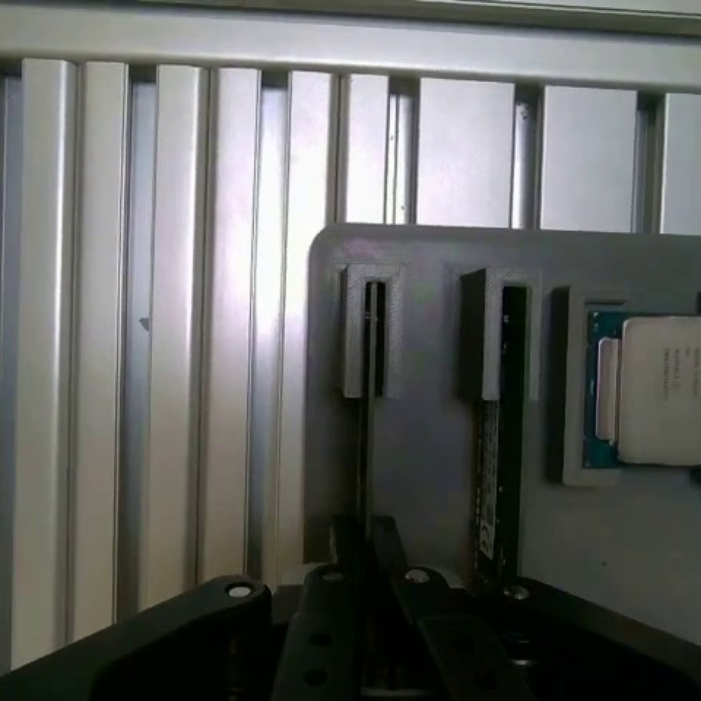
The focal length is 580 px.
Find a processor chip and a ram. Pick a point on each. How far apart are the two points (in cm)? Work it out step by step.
Processor chip: at (679, 389), depth ≈ 16.2 cm
Ram: at (489, 468), depth ≈ 16.3 cm
Offset across the image ≈ 5.9 cm
Depth offset = 16.3 − 16.2 = 0.1 cm
Straight-line distance = √(offset across the image² + depth offset²) = √(5.9² + 0.1²) = 5.9 cm
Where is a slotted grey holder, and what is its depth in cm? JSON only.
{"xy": [433, 438], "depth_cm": 17.3}
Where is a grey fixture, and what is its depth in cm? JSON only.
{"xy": [437, 482], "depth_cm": 17.4}
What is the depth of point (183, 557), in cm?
17.7
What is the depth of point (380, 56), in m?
0.176
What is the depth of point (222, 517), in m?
0.178
